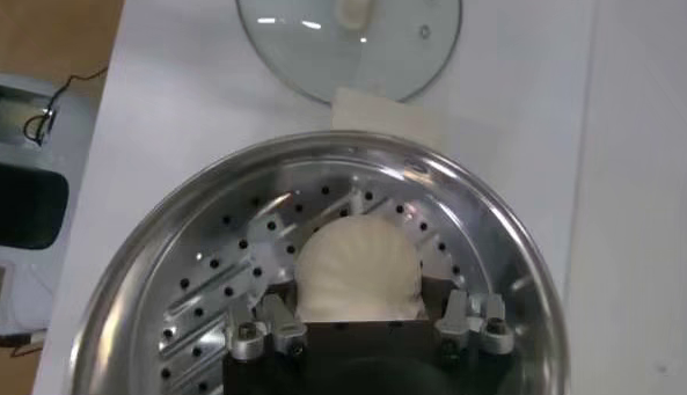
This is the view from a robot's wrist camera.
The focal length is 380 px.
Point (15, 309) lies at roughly 829 millimeters from the camera.
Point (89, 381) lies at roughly 208 millimeters from the camera.
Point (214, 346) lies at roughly 277 millimeters from the camera.
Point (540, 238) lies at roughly 496 millimeters from the camera.
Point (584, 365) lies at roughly 458 millimeters from the camera.
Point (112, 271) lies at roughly 239 millimeters from the camera.
